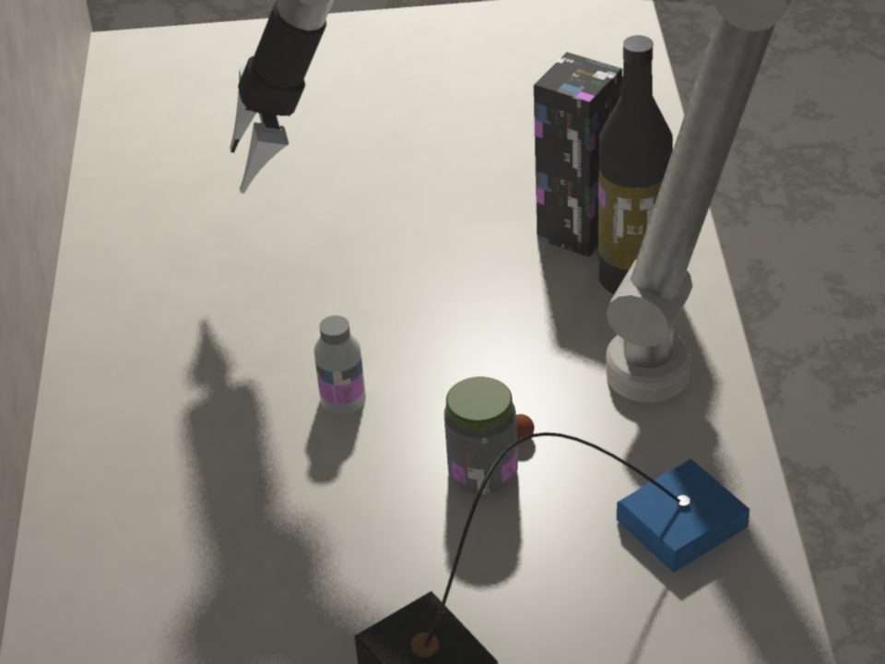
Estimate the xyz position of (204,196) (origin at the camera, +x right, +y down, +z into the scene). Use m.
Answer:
(-0.281, -0.159, 2.176)

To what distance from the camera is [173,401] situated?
1.92m

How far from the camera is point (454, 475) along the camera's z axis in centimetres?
179.4

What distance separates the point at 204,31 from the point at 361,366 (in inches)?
29.62

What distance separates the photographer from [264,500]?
180.8 centimetres

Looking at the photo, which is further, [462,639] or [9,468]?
[9,468]

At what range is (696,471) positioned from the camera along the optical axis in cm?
176.6

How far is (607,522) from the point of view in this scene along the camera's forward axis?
1.76 metres

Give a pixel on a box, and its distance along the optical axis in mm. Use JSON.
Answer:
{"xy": [572, 148], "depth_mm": 1970}

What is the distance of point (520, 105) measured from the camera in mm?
2280

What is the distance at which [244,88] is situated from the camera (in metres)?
1.89

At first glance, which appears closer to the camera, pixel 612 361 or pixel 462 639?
pixel 462 639

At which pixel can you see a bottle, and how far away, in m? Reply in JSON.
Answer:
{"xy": [631, 165], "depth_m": 1.883}

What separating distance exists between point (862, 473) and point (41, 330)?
1.32 m

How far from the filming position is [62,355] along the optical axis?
6.500 feet

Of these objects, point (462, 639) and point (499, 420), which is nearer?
point (462, 639)

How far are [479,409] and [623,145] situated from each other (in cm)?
33.0

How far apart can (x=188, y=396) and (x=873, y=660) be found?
1087 mm

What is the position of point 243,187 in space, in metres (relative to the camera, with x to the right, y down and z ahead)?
(-0.210, -0.153, 1.955)
